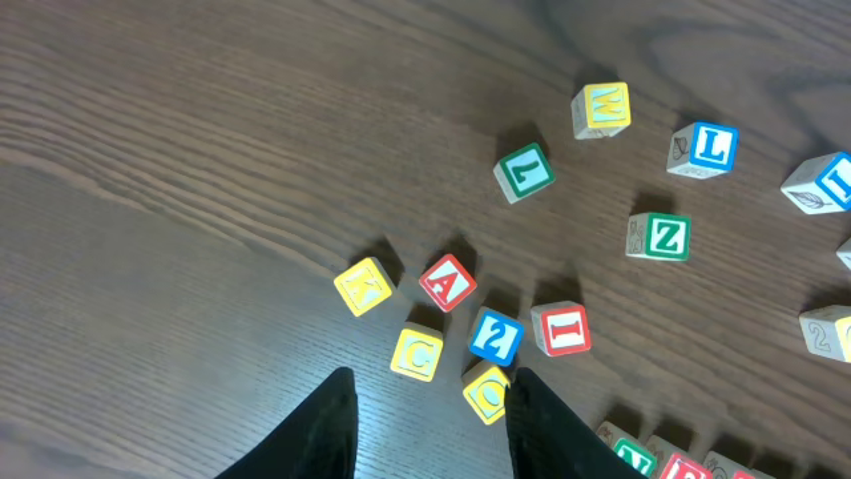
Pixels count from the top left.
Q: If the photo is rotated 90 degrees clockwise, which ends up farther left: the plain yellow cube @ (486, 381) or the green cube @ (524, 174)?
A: The plain yellow cube
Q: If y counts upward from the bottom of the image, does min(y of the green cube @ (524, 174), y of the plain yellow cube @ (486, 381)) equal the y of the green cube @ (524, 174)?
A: No
